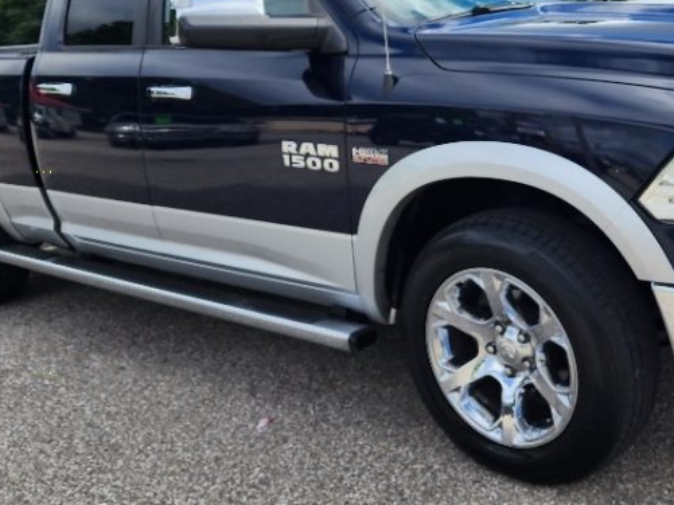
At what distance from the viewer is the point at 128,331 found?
4573 millimetres

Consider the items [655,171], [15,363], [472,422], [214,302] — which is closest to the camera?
[655,171]

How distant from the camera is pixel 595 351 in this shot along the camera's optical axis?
2504 mm

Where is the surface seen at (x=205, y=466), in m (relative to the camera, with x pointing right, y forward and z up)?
(-0.44, 3.16, -0.72)

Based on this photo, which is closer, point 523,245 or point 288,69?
point 523,245

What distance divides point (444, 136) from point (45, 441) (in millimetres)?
1862

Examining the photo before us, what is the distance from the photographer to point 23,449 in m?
3.40

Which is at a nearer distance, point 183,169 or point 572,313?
point 572,313

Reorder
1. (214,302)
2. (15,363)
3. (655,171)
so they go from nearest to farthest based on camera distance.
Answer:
1. (655,171)
2. (214,302)
3. (15,363)

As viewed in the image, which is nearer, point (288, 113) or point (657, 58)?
point (657, 58)

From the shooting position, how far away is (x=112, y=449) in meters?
3.35

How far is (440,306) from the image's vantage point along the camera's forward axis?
2.88 metres

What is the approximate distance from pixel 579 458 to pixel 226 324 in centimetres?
225

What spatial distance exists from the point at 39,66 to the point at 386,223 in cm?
217

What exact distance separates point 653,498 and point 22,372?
273cm

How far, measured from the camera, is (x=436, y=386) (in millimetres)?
2970

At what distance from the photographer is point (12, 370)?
417 cm

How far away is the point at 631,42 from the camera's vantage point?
8.29ft

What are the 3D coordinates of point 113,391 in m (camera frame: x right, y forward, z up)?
(-0.91, 3.85, -0.56)

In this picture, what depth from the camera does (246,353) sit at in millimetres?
4137

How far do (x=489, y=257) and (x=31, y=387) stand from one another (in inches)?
87.1

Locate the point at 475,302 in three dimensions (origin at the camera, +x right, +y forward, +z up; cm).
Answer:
(44, 287, -16)

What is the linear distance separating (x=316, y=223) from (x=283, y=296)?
1.36 feet
